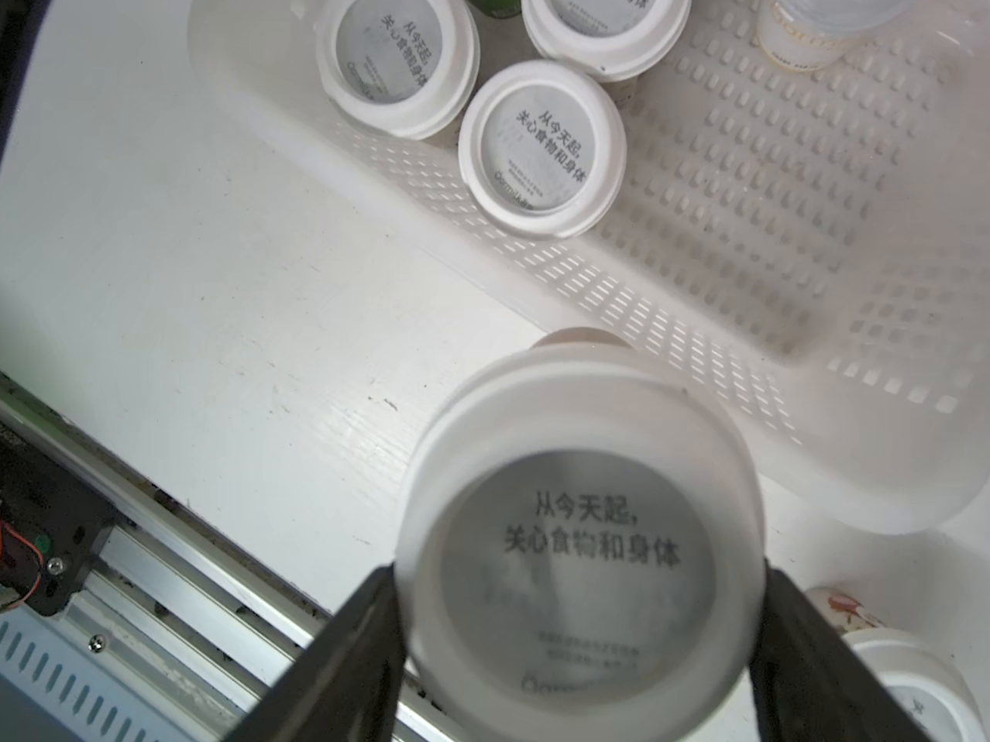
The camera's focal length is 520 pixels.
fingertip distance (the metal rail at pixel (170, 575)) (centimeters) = 34.3
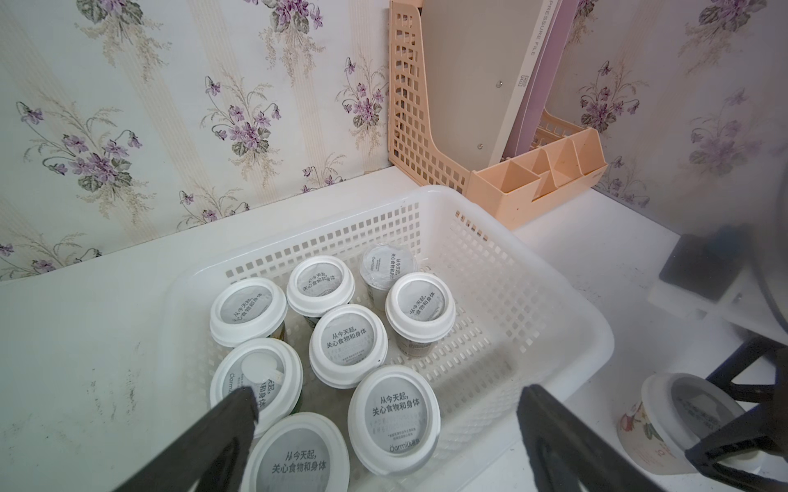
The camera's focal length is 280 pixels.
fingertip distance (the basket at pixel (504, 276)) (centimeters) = 27.0
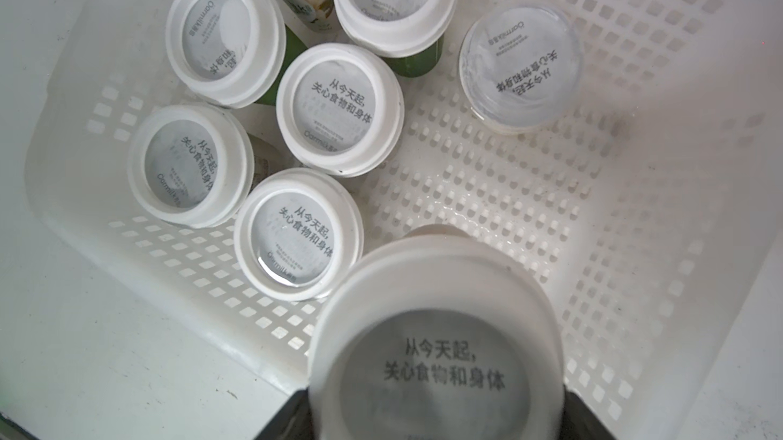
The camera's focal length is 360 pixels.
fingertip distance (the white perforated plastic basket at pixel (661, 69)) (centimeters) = 23.2
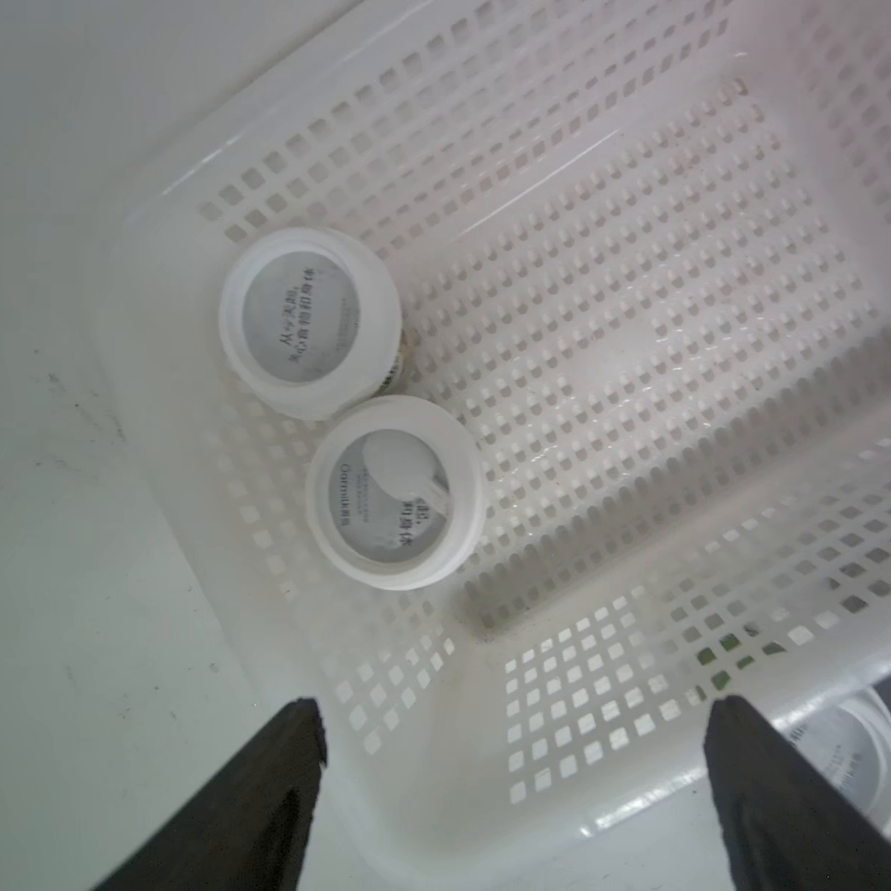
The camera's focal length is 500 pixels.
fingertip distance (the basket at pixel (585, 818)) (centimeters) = 10.2
